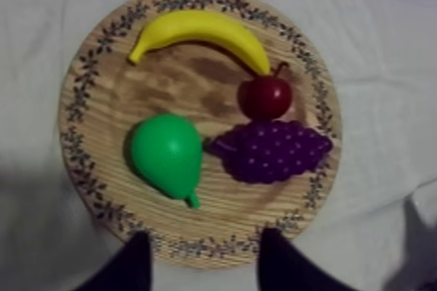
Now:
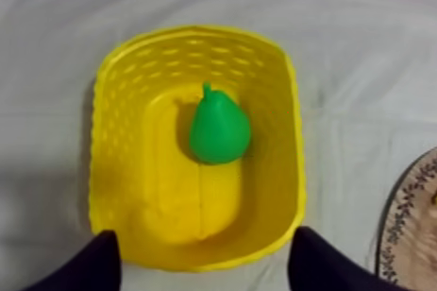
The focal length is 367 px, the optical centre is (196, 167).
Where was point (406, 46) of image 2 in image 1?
out of view
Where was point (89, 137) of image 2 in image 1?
out of view
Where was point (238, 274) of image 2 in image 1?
out of view
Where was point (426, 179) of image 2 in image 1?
[113, 40]
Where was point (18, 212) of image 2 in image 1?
out of view
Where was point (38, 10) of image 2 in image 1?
out of view
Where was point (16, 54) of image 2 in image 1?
out of view
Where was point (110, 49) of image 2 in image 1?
out of view
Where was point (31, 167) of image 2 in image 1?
out of view
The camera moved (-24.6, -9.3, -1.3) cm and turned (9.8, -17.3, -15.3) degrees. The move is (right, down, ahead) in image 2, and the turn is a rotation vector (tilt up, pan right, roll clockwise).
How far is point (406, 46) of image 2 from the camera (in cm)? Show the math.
In image 1: out of view, so can't triangulate
Estimated depth: about 46.5 cm
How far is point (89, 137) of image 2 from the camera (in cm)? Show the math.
In image 1: out of view, so can't triangulate
Estimated depth: about 44.3 cm
